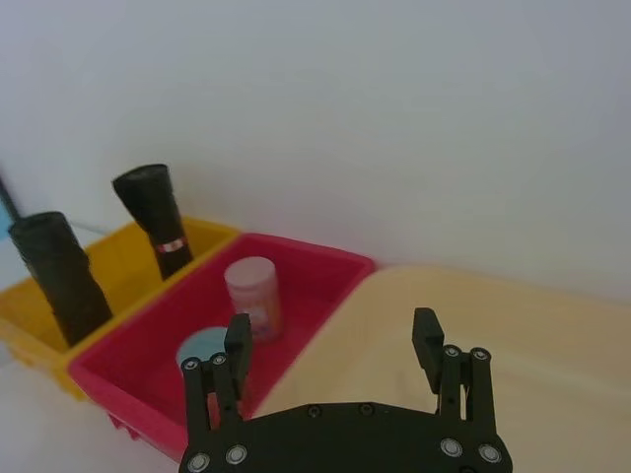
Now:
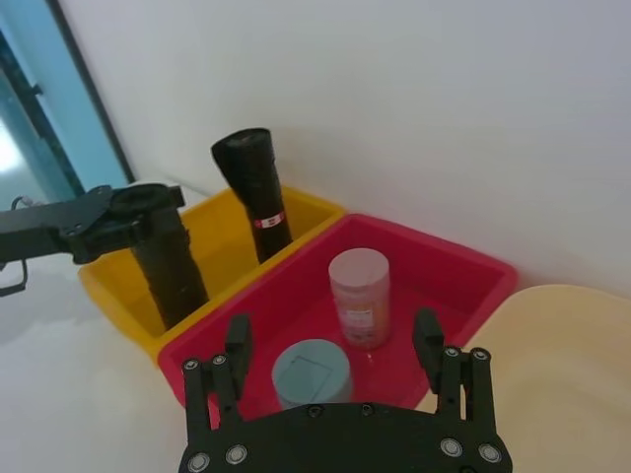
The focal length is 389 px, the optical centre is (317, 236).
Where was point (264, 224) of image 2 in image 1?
[167, 248]
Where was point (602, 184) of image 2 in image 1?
[415, 189]
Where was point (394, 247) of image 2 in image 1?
[282, 257]
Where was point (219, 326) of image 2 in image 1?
[128, 336]
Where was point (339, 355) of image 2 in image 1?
hidden
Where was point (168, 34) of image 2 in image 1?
[61, 83]
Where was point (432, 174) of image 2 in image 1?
[304, 193]
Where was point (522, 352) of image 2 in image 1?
[384, 324]
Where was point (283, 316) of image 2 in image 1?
[189, 326]
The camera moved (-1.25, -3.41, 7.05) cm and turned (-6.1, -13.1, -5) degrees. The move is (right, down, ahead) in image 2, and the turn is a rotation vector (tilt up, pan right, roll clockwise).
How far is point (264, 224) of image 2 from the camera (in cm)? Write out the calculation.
In image 1: (167, 248)
Lens distortion: small
With the camera's turn undone = (167, 248) rotated by (6.1, 13.1, 5) degrees = (263, 198)
Disparity in y = 198 − 224 = -26 px
Pixels from centre = 198 − 236 = -38 px
Depth = (focal length × move down − pixels from centre × move ahead) ÷ disparity = (389 × (-3.41) − (-38) × 7.05) ÷ (-26) = (-1326.49 − (-267.9)) ÷ (-26) = -1058.59 ÷ (-26) = 40.7 cm
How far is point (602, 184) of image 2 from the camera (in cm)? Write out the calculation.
In image 1: (415, 189)
Lens distortion: small
With the camera's turn undone = (415, 189) rotated by (6.1, 13.1, 5) degrees = (526, 154)
Disparity in x = 526 − 602 = -76 px
Pixels from centre = 526 − 317 = 209 px
Depth = (focal length × move right − pixels from centre × move ahead) ÷ disparity = (389 × (-1.25) − 209 × 7.05) ÷ (-76) = (-486.25 − 1473.45) ÷ (-76) = -1959.7 ÷ (-76) = 25.8 cm
